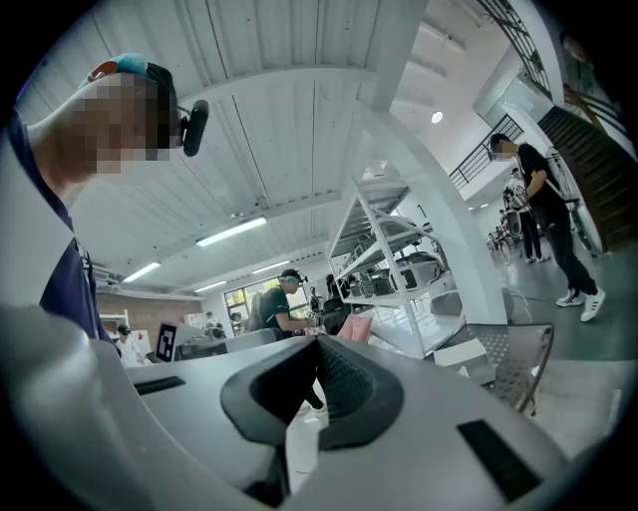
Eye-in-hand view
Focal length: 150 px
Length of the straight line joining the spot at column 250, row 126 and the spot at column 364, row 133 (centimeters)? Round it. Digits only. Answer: 115
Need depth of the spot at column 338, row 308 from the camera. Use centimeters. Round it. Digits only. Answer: 204
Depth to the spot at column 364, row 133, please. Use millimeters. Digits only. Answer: 1308
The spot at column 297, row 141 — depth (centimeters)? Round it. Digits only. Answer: 142
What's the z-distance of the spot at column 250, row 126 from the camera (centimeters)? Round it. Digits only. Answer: 108
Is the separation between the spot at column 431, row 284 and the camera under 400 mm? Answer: No.
